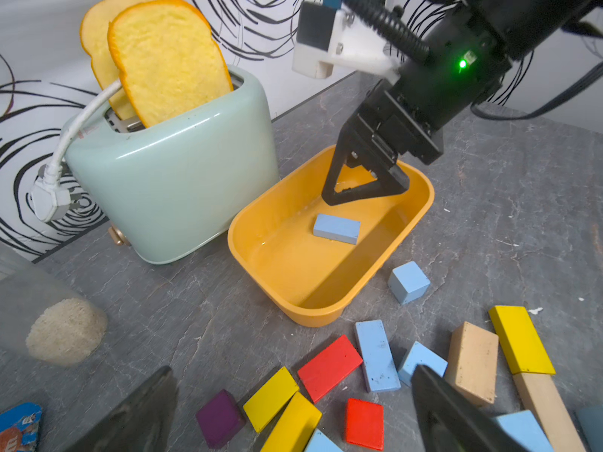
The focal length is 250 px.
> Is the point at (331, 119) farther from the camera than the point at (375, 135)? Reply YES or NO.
YES
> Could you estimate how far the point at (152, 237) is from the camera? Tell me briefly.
It's about 29.2 cm away.
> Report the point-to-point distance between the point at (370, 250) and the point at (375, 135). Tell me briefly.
That's roughly 17.9 cm.
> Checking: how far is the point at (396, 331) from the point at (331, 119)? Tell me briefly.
Somewhere around 42.6 cm.
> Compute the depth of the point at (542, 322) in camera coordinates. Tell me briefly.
Maybe 27.9 cm.
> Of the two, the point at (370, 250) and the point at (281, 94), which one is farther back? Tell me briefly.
The point at (281, 94), by depth.
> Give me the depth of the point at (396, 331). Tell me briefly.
27.9 cm or so.
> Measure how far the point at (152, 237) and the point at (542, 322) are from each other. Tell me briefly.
44.2 cm or so.
